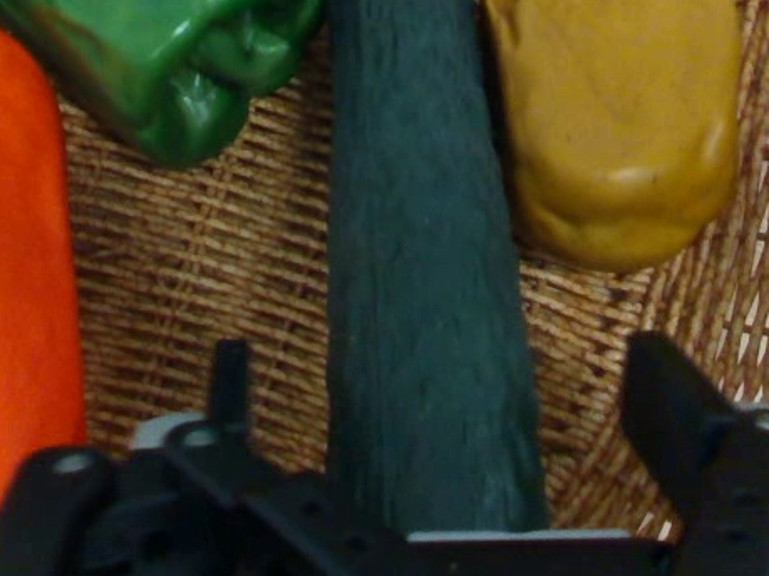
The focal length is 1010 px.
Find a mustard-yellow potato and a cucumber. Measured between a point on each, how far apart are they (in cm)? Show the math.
Mustard-yellow potato: pixel (610, 7), depth ~ 21.8 cm
Cucumber: pixel (431, 372), depth ~ 17.9 cm
Difference across the image ~ 8.6 cm
Depth difference = 21.8 - 17.9 = 3.9 cm
Straight-line distance = sqrt(difference across the image**2 + depth difference**2) = sqrt(8.6**2 + 3.9**2) = 9.4 cm
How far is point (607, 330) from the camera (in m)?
0.243
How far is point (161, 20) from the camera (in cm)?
22.1
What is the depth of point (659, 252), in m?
0.222
